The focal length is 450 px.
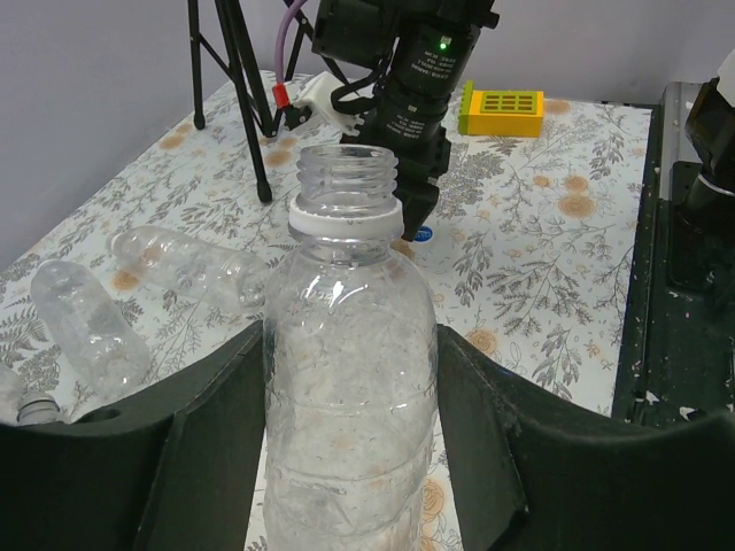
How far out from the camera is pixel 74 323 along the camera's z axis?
0.42 metres

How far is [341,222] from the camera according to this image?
0.373ft

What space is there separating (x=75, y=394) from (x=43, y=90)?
16.31 inches

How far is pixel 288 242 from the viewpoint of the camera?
538 mm

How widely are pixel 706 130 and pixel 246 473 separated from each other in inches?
18.72

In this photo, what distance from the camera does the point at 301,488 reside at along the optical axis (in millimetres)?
134

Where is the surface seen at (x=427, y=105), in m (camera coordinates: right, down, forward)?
(0.056, -0.140, 0.360)

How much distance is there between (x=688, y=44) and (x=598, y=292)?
424mm

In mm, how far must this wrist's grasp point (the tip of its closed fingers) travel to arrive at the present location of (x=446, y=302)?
315

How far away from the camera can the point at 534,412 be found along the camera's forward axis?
0.08 meters

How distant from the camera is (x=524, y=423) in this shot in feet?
0.23

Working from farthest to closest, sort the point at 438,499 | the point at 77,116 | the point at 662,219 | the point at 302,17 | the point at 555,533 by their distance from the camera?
the point at 77,116
the point at 302,17
the point at 662,219
the point at 438,499
the point at 555,533

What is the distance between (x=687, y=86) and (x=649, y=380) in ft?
1.62

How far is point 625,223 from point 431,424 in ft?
1.50

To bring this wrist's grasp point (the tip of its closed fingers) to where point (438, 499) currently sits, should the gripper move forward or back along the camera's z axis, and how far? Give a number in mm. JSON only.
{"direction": "forward", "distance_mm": 187}

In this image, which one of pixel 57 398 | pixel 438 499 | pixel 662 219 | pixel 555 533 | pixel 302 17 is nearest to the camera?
pixel 555 533

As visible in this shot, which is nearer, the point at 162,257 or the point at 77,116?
the point at 162,257

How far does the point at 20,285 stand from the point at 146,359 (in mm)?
256

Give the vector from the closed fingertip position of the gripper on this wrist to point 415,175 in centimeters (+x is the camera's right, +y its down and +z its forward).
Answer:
(5.2, -11.1, 25.2)

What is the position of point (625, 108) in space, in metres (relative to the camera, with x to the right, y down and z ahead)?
(0.376, -0.241, 0.627)

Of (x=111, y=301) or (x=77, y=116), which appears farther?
(x=77, y=116)

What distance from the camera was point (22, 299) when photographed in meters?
0.53

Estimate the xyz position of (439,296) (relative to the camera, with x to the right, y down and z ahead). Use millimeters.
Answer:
(82, 17, 457)

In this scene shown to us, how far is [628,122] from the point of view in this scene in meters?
0.61

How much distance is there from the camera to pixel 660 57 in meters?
0.62

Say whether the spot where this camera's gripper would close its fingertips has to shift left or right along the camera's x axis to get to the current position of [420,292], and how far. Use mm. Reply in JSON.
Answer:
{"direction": "right", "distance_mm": 20}

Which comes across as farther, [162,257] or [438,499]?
[162,257]
